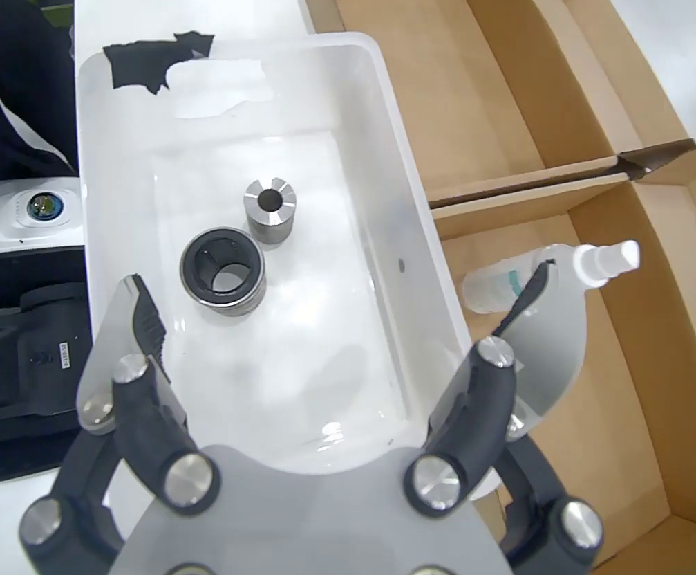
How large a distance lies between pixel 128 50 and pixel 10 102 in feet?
1.699

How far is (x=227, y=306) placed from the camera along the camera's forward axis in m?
0.197

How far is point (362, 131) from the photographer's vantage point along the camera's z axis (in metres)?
0.252

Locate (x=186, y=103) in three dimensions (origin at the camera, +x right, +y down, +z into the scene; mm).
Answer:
(-122, -137, 223)

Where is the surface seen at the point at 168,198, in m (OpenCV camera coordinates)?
(-0.153, -0.075, 0.262)

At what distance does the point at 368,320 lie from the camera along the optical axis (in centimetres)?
28.5

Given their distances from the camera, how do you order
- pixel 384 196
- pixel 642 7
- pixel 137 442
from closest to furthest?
pixel 137 442, pixel 384 196, pixel 642 7

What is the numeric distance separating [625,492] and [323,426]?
28.4cm

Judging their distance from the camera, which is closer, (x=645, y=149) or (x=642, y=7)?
(x=645, y=149)

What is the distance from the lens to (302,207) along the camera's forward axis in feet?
0.940

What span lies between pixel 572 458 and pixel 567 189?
9.04 inches

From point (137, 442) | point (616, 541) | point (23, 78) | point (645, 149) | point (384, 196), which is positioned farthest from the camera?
point (23, 78)

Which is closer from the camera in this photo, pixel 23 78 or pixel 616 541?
pixel 616 541

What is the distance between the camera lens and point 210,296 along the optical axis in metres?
0.195

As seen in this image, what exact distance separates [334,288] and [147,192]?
176 millimetres

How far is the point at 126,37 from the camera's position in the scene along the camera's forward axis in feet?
0.900

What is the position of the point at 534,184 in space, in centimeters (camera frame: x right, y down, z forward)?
(15.1, -8.4, 26.5)

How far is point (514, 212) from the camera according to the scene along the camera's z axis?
0.913ft

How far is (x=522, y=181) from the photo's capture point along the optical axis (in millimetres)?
256

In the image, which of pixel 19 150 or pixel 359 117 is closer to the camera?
pixel 359 117

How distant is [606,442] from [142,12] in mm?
608

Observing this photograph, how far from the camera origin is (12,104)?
17.54 inches

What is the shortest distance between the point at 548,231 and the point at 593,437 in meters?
0.192
